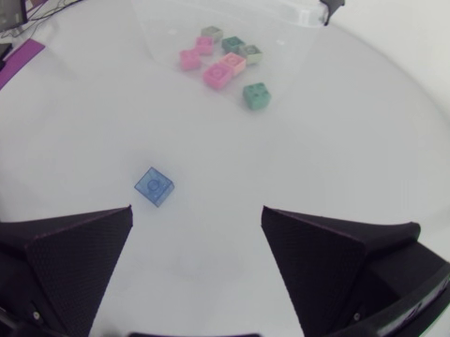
grip width for the blue brick: 35 millimetres
distance camera to the blue brick: 228 millimetres
